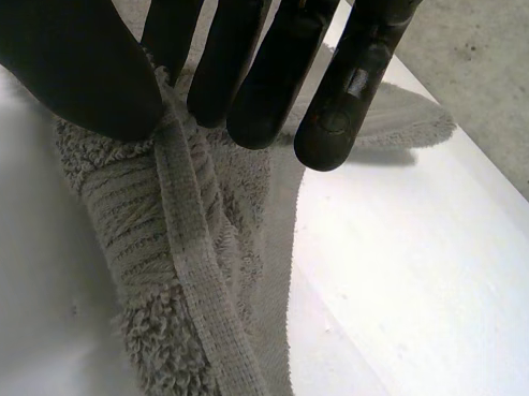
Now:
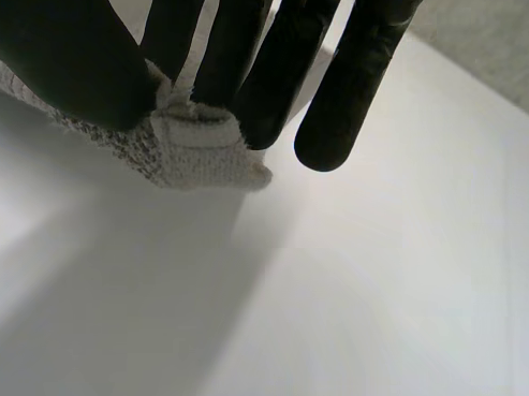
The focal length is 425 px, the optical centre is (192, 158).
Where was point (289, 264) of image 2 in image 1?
out of view
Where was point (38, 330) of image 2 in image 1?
out of view
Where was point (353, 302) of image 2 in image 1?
out of view
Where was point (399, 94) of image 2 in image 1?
[515, 258]
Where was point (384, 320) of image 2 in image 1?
out of view
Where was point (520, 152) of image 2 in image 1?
out of view
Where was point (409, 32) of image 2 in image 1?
[500, 172]
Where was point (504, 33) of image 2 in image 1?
out of view
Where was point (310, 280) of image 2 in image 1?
out of view
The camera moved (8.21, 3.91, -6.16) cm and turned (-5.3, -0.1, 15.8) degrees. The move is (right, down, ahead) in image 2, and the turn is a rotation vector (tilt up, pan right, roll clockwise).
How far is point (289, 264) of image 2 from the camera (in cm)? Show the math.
Match in image 1: out of view, so can't triangulate
Estimated depth ≈ 22.6 cm
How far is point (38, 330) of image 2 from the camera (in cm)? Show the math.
Match in image 1: out of view, so can't triangulate
Estimated depth ≈ 16.5 cm
